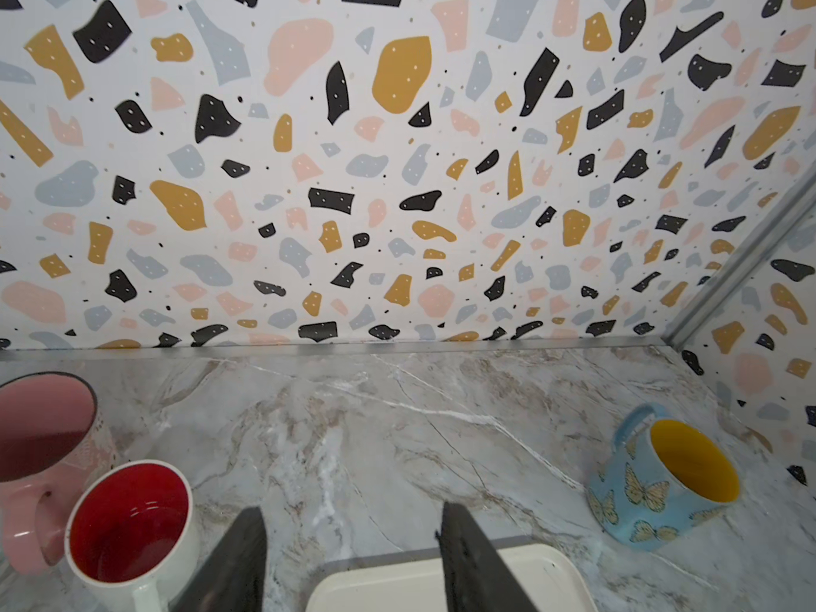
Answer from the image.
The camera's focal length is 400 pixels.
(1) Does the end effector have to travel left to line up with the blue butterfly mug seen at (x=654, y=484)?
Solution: No.
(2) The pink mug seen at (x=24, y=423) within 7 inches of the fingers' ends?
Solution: No.
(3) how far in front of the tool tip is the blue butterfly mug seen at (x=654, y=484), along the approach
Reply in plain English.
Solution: Projected onto the approach axis, the distance from the fingertips to the blue butterfly mug seen at (x=654, y=484) comes to 7.8 inches.
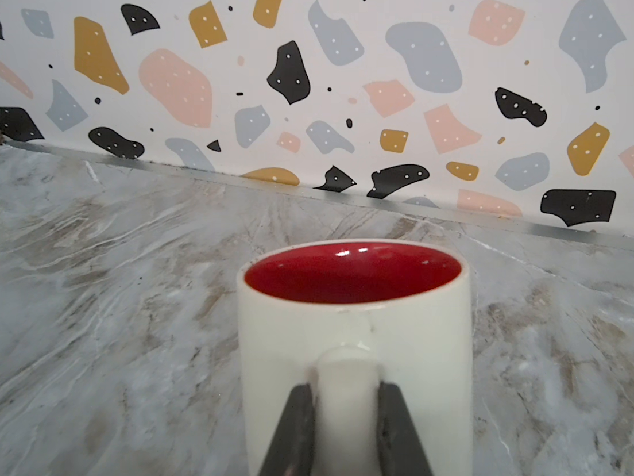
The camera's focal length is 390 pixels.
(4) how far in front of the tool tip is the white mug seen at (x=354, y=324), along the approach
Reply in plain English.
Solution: Projected onto the approach axis, the distance from the fingertips to the white mug seen at (x=354, y=324) comes to 0.3 inches.
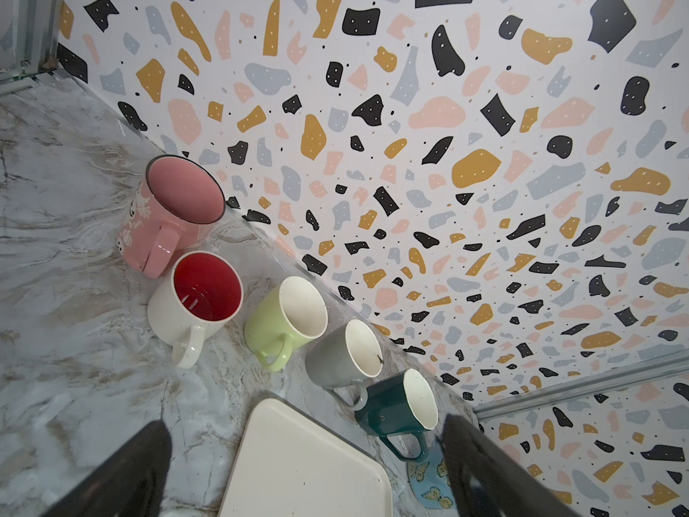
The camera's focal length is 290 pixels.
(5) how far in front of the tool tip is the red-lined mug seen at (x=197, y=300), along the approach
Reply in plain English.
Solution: Projected onto the approach axis, the distance from the fingertips to the red-lined mug seen at (x=197, y=300) comes to 10.2 inches.
